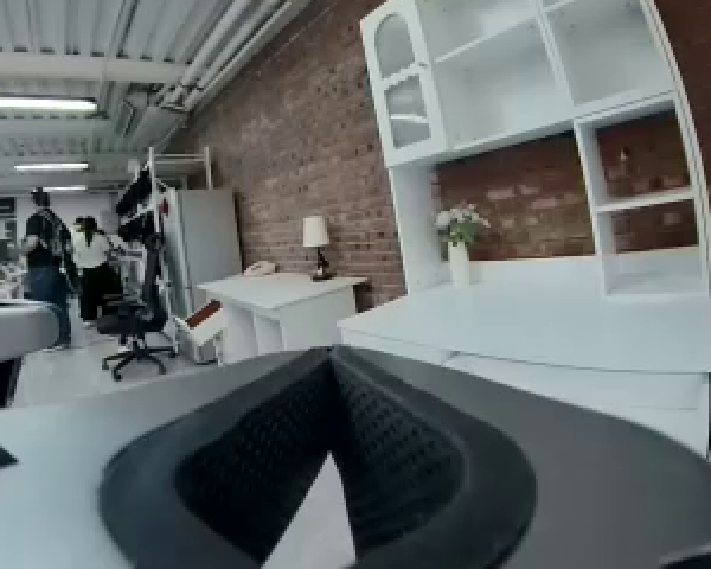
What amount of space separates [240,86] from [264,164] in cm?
83.6

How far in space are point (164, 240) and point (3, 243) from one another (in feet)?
11.313

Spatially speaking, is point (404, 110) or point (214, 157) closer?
point (404, 110)

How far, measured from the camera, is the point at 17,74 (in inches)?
79.71

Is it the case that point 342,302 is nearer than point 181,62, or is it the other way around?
point 342,302

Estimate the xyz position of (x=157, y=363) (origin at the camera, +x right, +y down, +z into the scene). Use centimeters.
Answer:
(-163.7, 74.3, 288.9)

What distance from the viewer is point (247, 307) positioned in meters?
1.888

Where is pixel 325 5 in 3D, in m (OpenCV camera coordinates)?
(-0.169, -1.701, 1.766)

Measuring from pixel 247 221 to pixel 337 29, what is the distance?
1.848m

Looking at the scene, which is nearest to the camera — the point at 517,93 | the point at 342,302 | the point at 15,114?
the point at 517,93

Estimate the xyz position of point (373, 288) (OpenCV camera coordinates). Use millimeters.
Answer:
(100, 23, 2073)

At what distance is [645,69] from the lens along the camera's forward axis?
799mm

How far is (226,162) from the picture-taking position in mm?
3185

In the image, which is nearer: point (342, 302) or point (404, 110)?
point (404, 110)

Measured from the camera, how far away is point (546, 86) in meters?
1.043

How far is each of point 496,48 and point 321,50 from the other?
1.319 m

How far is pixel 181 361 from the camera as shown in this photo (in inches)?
120.92

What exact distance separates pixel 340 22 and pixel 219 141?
78.55 inches

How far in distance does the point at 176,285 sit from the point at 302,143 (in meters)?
1.752

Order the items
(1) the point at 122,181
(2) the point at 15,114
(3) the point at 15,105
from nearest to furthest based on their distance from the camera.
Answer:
1. (3) the point at 15,105
2. (2) the point at 15,114
3. (1) the point at 122,181

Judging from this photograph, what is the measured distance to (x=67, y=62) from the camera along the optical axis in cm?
223.4

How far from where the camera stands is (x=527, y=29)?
87.4 cm

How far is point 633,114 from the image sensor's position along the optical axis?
0.824 m
